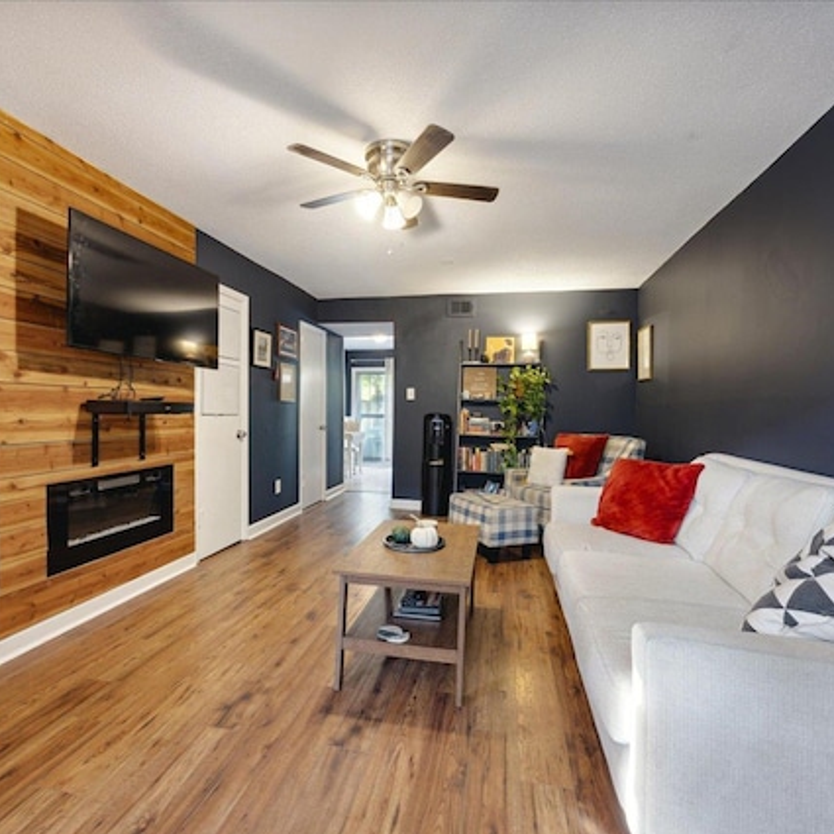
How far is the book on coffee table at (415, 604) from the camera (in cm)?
222.7
